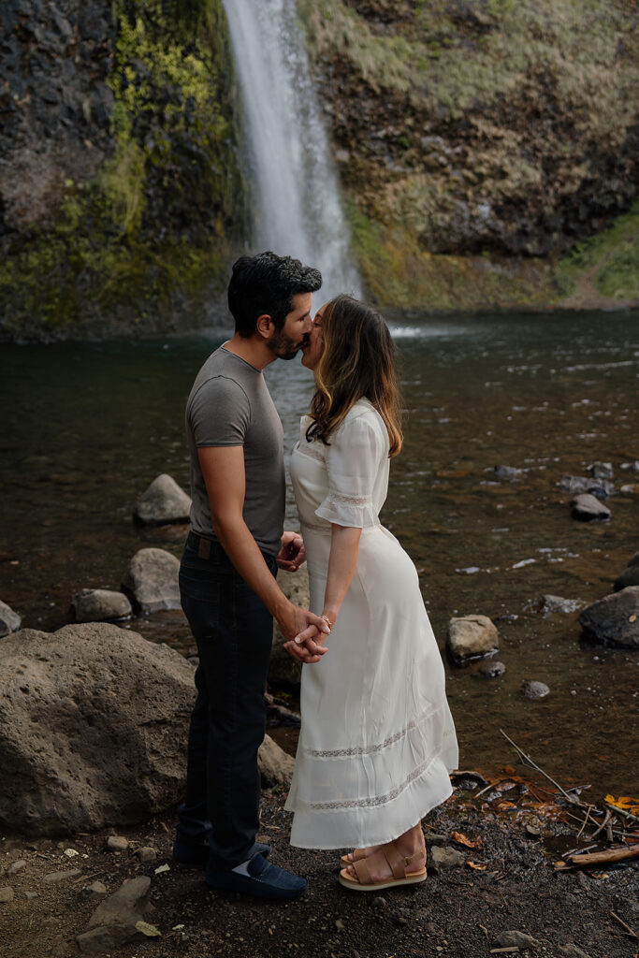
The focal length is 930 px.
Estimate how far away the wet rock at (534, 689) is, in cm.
511.7
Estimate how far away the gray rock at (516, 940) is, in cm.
295.7
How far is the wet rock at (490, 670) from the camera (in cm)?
536.7
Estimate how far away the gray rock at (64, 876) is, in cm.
339.8
